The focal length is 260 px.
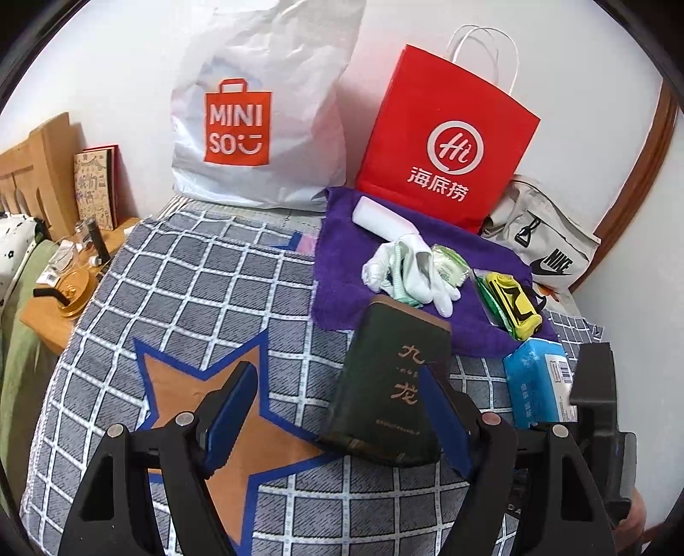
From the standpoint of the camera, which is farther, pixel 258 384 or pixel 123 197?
pixel 123 197

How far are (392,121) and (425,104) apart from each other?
52 millimetres

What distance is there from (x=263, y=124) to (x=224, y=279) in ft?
0.55

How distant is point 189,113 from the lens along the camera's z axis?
0.723ft

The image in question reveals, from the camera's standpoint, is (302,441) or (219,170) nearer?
(302,441)

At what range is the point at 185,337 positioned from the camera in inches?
8.06

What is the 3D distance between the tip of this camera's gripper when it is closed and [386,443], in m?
0.06

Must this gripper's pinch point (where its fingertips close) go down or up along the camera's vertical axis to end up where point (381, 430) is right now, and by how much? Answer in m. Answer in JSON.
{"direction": "down", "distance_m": 0.046}

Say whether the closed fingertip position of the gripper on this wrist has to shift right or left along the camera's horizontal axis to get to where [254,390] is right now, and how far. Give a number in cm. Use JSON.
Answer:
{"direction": "left", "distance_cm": 3.6}

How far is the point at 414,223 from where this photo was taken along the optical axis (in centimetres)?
37.8

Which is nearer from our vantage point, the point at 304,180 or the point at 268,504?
the point at 268,504

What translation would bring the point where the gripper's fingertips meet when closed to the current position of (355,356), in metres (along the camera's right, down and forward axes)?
(0.012, 0.006, 0.050)

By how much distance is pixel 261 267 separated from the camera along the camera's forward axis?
27.9 centimetres

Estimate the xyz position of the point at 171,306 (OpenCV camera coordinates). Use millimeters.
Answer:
(-161, 8, 218)

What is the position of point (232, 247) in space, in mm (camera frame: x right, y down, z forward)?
(-121, -57, 283)

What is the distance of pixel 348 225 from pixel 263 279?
0.12m

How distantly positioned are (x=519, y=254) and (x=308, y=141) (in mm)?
417

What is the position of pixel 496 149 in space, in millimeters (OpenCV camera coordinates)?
(230, -216, 286)

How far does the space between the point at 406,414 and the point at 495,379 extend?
185 mm

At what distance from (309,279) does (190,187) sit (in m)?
0.23

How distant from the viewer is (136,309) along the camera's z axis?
201 mm

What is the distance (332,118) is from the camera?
0.850 feet

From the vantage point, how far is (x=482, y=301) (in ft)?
1.12

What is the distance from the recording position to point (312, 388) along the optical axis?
21.1 centimetres

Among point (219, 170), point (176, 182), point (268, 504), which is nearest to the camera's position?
point (268, 504)

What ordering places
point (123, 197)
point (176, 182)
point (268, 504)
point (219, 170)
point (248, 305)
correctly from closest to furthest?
1. point (268, 504)
2. point (248, 305)
3. point (219, 170)
4. point (176, 182)
5. point (123, 197)

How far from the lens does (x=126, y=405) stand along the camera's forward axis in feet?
0.49
